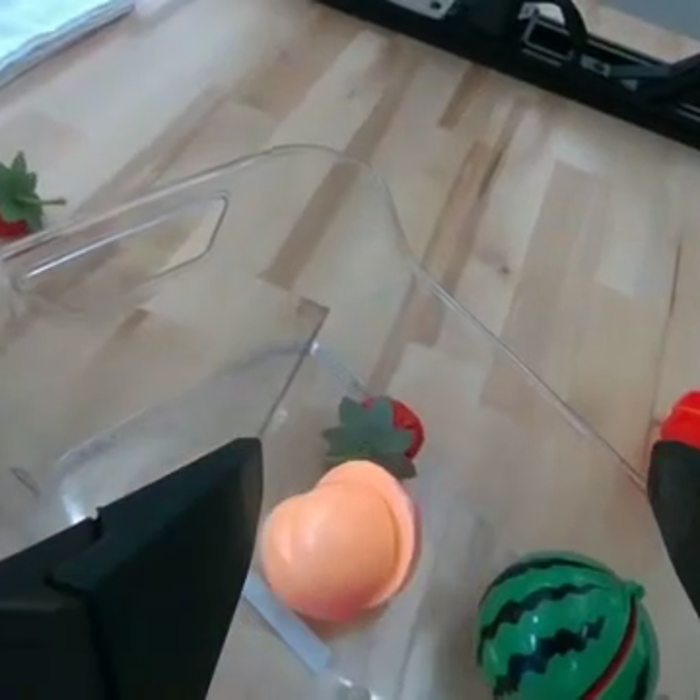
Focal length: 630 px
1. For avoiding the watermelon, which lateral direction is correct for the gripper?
Left
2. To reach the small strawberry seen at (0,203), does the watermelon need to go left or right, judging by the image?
Left
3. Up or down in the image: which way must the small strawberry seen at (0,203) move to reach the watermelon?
Down
